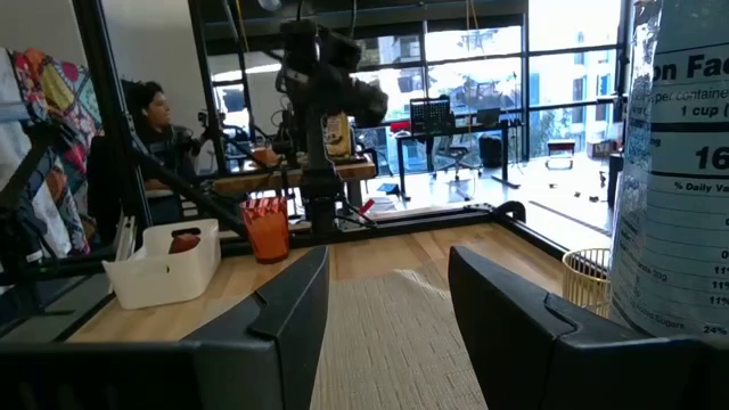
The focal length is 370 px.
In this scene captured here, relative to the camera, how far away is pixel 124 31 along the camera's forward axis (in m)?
2.523

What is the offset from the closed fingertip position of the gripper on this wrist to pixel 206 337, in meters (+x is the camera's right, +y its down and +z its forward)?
(-0.036, 0.003, -0.050)

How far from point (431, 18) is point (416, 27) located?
0.167 metres

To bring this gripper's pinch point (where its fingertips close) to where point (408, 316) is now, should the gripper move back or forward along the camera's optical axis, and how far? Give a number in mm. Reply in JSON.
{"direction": "forward", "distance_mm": 361}

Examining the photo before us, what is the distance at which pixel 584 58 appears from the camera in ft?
12.101

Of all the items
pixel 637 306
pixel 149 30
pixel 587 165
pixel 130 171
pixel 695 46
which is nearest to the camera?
pixel 695 46

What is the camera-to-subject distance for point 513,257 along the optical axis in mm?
609

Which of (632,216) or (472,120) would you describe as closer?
(632,216)

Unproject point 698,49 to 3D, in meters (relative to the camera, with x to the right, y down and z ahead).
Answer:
(0.071, -0.033, 0.078)

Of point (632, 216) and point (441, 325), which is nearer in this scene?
point (632, 216)

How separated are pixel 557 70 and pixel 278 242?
3.956 m

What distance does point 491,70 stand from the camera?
12.385 feet

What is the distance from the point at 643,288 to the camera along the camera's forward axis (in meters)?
0.096

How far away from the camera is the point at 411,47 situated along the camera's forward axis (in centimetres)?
378.1

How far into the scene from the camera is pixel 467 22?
370.2 cm

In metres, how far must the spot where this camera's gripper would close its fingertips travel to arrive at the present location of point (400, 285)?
0.460

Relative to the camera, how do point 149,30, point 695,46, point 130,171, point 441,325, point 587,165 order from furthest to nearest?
point 587,165 → point 149,30 → point 130,171 → point 441,325 → point 695,46

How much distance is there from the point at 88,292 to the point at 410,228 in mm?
622

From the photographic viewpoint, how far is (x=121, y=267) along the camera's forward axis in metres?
0.550

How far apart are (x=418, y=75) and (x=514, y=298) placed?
4.023 m

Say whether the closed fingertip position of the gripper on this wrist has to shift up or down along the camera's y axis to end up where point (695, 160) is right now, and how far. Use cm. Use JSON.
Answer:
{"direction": "up", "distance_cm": 2.9}

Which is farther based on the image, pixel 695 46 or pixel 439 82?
pixel 439 82

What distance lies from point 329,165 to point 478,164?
3106mm

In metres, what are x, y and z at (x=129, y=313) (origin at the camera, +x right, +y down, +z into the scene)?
(-0.354, 0.164, 0.556)

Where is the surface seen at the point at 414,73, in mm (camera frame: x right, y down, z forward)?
(528, -1362, 3821)

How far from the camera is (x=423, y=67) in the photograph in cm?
378.9

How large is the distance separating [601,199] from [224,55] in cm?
323.1
